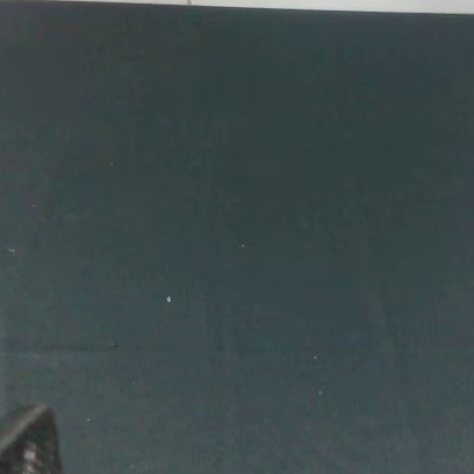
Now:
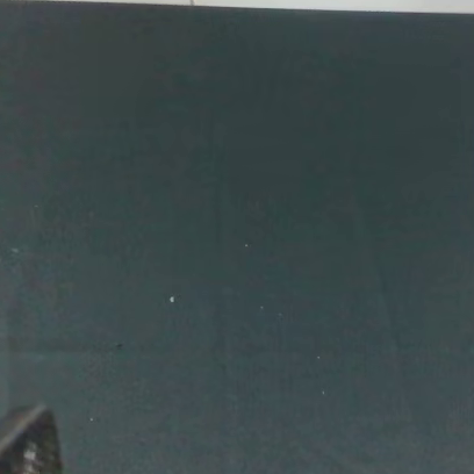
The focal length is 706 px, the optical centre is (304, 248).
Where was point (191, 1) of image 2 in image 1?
[187, 0]
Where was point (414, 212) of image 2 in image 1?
[411, 212]
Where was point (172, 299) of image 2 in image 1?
[169, 298]
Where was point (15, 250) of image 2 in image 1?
[12, 250]
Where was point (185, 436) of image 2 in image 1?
[181, 436]
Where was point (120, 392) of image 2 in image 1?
[116, 392]
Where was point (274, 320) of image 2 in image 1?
[271, 320]
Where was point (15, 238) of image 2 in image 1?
[12, 238]
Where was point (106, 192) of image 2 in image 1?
[103, 192]
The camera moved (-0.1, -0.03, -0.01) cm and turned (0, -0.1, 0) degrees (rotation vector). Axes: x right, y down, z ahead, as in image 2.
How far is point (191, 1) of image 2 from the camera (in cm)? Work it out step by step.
In image 1: (187, 0)
Lens distortion: small
Without the rotation = (187, 0) rotated by (0, 0.1, 0) degrees = (188, 0)
Disparity in x = 188 - 191 = -3 px, too small to triangulate
Depth by eye ~ 64.5 cm
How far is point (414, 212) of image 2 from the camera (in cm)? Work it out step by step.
In image 1: (411, 212)
Lens distortion: small
Without the rotation = (411, 212) rotated by (0, 0.1, 0) degrees = (412, 212)
Disparity in x = 412 - 414 = -2 px, too small to triangulate
Depth by eye ~ 50.0 cm
